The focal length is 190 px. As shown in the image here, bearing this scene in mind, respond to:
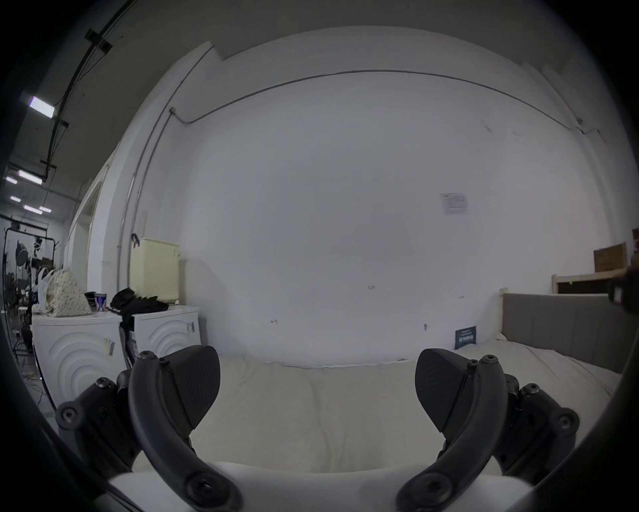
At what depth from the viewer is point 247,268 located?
1.288 m

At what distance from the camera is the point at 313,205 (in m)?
1.249

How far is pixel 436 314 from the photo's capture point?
1.017 metres

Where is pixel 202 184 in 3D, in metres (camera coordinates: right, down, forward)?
(-1.108, -0.683, 1.494)

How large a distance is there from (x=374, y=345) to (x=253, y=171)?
1.553m

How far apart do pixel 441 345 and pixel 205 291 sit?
1783mm

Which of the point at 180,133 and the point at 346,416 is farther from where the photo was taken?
the point at 180,133

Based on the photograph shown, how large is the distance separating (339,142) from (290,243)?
85.9 cm

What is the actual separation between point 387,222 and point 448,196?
0.511 meters

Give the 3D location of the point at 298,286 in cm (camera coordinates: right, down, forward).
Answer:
(-13.6, 19.1, 120.0)

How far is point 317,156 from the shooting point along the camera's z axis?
1294 millimetres

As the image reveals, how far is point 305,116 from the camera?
137.5cm

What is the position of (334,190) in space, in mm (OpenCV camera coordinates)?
(100, -451, 1236)

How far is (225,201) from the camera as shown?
1405 mm

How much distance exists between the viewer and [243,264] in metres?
1.298

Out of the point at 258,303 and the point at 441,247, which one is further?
the point at 258,303

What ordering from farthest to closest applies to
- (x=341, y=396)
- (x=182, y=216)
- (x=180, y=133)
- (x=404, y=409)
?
(x=180, y=133) → (x=182, y=216) → (x=341, y=396) → (x=404, y=409)

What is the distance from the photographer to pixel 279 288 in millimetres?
1224

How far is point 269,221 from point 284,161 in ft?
1.627

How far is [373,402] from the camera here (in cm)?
58.5

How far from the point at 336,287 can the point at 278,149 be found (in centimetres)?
117.2

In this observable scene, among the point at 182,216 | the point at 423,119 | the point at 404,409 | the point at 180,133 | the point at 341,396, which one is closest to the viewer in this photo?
the point at 404,409
